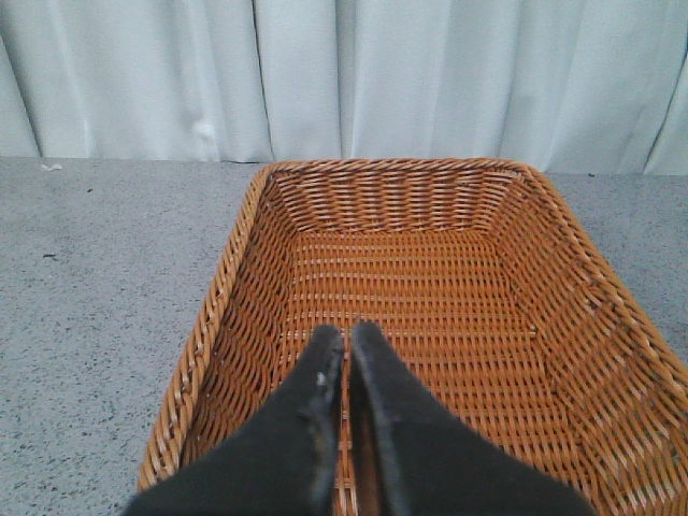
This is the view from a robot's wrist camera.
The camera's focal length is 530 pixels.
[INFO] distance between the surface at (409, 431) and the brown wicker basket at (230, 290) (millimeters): 252
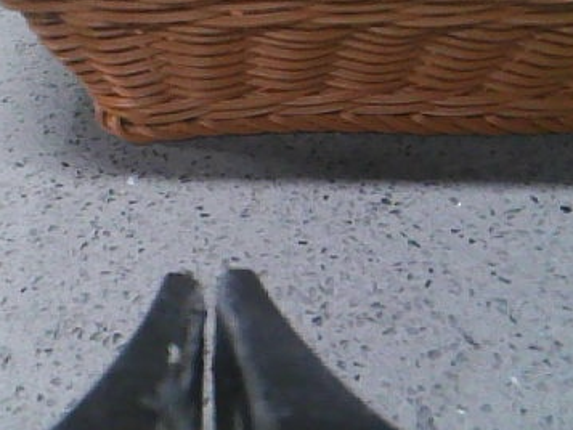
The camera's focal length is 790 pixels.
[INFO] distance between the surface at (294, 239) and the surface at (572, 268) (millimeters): 65
